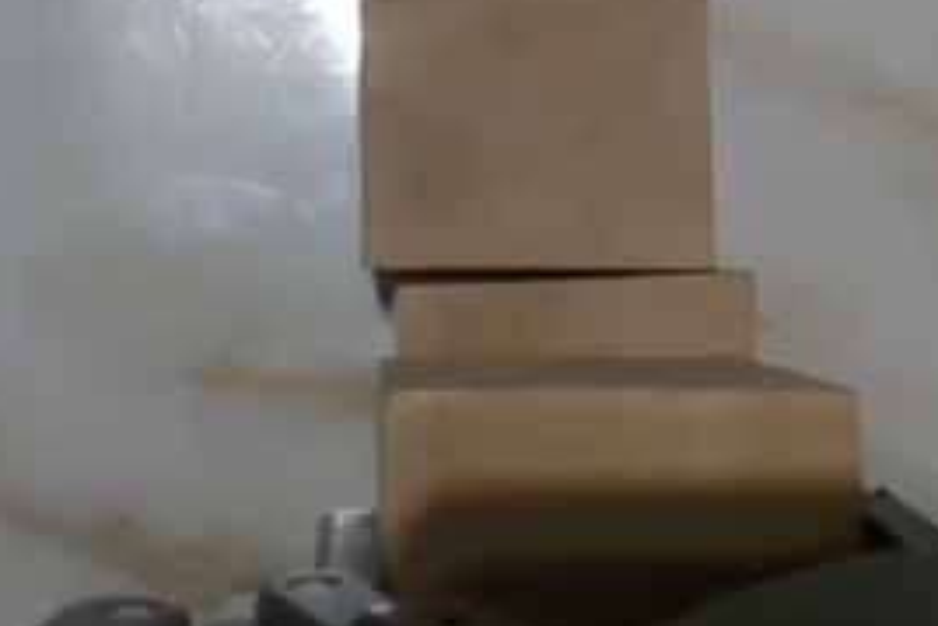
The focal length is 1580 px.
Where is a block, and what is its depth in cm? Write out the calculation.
Position in the image: (537, 57)
Endpoints: (362, 96), (705, 96)
Size in the image = 705 - 362 = 343 px
Real size ≈ 5.6 cm
Distance = focal length * real size / size in the image = 1580 * 5.6 / 343 = 25.8 cm
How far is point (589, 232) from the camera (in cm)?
25.7
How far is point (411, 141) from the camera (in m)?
0.259
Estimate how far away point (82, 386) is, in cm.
31.8
